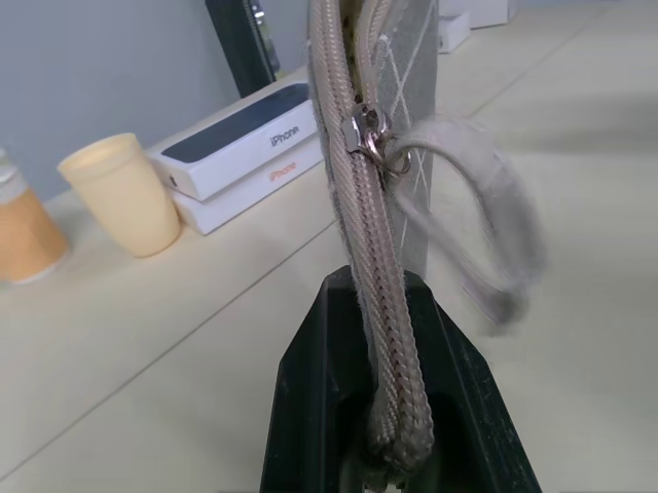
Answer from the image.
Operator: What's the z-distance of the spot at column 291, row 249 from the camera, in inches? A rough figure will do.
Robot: It's 11 inches away.
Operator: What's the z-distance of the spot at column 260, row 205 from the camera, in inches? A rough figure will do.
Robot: It's 14 inches away.
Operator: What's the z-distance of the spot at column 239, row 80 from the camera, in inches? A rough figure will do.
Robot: It's 38 inches away.
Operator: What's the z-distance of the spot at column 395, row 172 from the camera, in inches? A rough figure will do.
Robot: It's 3 inches away.
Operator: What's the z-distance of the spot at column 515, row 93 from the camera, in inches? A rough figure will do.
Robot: It's 15 inches away.
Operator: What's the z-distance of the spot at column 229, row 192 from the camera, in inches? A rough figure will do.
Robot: It's 13 inches away.
